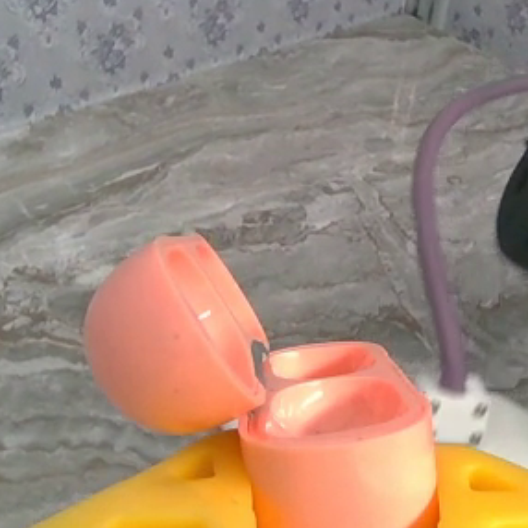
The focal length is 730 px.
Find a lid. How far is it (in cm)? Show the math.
Location: (174, 338)
Endpoints: (127, 259), (219, 426)
Size in the image = √((219 − 127)² + (426 − 259)²) = 191 px
Physical size ≈ 2.0 cm
Distance = focal length × physical size ÷ size in the image = 730 × 2.0 ÷ 191 = 7.6 cm
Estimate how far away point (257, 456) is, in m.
0.073
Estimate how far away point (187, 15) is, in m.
0.699
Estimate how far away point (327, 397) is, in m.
0.081
